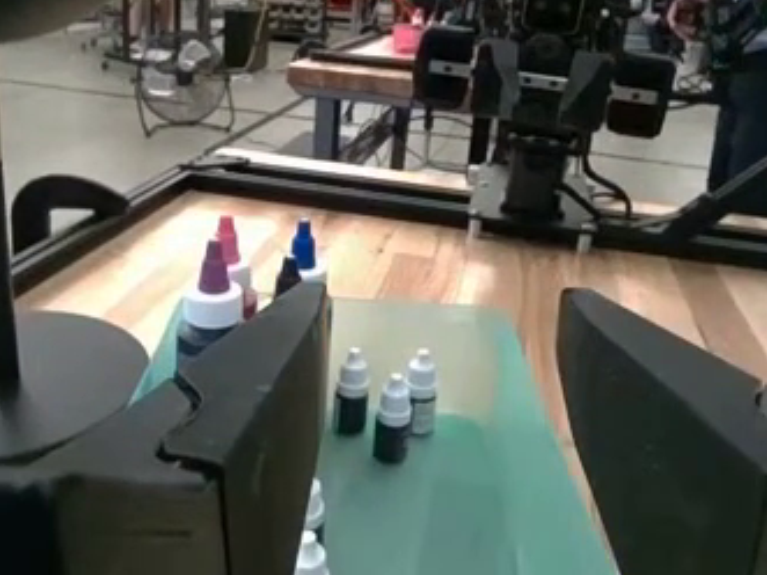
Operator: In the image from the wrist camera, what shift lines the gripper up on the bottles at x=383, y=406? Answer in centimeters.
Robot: left 1.3 centimeters / down 18.7 centimeters
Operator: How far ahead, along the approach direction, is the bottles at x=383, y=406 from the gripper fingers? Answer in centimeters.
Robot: about 24.2 centimeters
